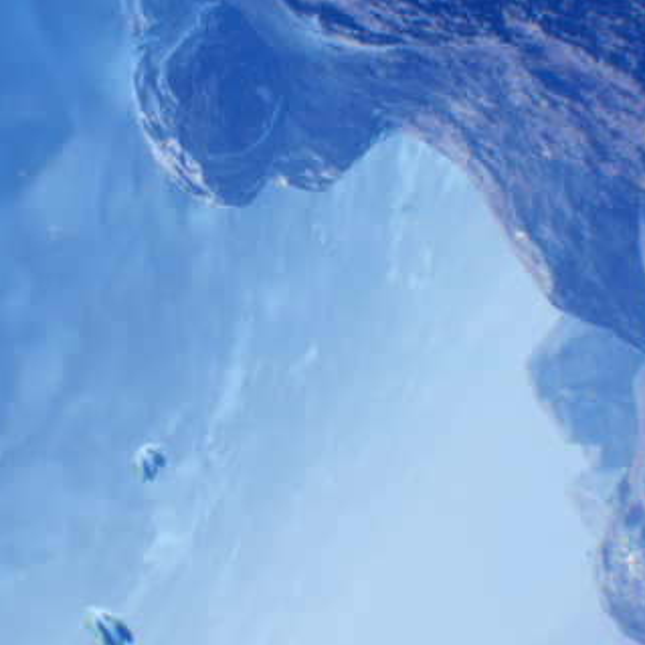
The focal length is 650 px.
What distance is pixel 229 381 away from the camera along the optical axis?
21255mm

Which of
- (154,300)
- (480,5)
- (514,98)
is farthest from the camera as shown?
(154,300)

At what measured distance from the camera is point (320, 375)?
27.8 m

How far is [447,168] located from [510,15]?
72.9 ft

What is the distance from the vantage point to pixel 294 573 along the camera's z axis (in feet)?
135

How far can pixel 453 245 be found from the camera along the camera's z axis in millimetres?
34043

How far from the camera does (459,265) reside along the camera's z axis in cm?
3685

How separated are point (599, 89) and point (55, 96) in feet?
26.7

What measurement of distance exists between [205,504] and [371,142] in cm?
1869

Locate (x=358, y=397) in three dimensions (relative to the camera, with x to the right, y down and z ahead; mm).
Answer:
(1524, 3541, 33868)

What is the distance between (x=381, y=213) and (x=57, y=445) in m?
14.3

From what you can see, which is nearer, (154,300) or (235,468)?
(154,300)

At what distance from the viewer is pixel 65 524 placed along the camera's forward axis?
57.6 feet

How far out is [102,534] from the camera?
19.5 metres

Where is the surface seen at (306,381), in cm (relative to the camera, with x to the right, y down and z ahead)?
(-85, 224, 2687)

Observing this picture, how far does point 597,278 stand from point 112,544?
660 inches

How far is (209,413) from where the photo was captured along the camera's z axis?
21.2m

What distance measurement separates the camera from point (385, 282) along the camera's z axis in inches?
1123

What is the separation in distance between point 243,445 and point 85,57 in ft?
56.8

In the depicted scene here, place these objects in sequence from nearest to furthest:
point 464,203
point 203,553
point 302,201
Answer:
point 302,201 < point 203,553 < point 464,203

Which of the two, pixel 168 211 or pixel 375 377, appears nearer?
pixel 168 211

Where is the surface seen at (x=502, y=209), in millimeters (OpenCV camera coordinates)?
(2533, -1707, 9900)

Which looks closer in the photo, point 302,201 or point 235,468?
point 302,201
